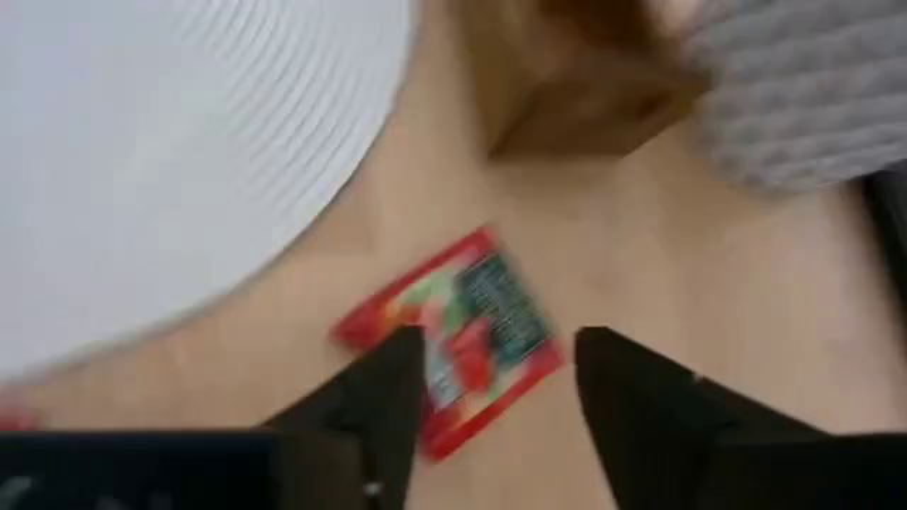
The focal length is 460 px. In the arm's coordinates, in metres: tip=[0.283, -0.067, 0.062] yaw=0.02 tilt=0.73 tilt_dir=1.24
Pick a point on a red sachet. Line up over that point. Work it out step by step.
Red sachet: pixel (461, 340)
Where the gripper would land: (436, 359)
Offset right in the image ≈ 0.009 m
Offset up in the image ≈ 0.007 m
Image right, in the arm's axes = (cos(yaw), sin(yaw)) = (cos(0.02), sin(0.02)) = (1.000, 0.020)
Image up, in the arm's axes = (-sin(yaw), cos(yaw)) = (-0.020, 1.000)
Move = offset right * image right + offset up * image up = 0.009 * (1.000, 0.020) + 0.007 * (-0.020, 1.000) = (0.009, 0.007) m
Target = tip + move = (0.283, -0.067) + (0.009, 0.007) = (0.292, -0.060) m
Distance to move = sqrt(0.009^2 + 0.007^2) = 0.011 m
Lined up before the move (within 0.02 m)? 0.011 < 0.02, so yes
